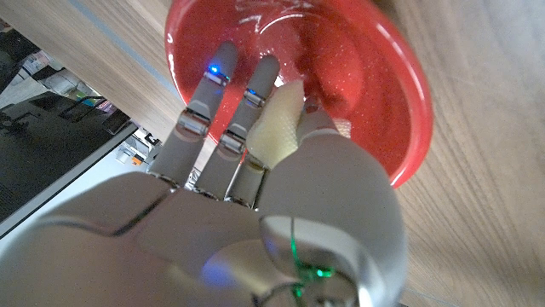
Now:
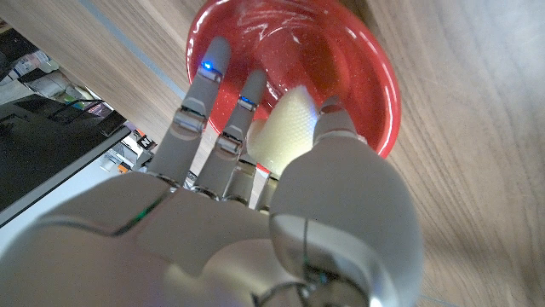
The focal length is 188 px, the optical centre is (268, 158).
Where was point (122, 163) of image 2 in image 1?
[135, 155]
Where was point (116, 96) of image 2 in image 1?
[117, 95]
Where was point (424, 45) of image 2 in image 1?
[459, 36]
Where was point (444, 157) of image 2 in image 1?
[476, 169]
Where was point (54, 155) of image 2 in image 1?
[65, 153]
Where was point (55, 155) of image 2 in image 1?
[66, 153]
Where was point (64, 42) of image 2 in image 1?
[60, 41]
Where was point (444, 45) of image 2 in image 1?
[488, 35]
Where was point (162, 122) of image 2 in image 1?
[164, 121]
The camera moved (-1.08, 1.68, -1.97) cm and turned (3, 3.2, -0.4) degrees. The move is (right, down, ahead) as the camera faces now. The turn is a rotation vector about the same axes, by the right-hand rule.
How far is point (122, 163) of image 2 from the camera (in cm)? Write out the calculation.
Same point in image 1: (135, 155)
Lens distortion: small
Corrected for the turn = (135, 155) rotated by (-3, -3.2, 0.4) degrees = (119, 164)
Shift in x = 119 − 122 = -3 px, too small to triangulate
Depth ≈ 161.8 cm
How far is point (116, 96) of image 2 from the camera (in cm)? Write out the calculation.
Same point in image 1: (117, 95)
Lens distortion: small, but non-square pixels can throw off triangulation
Depth ≈ 37.1 cm
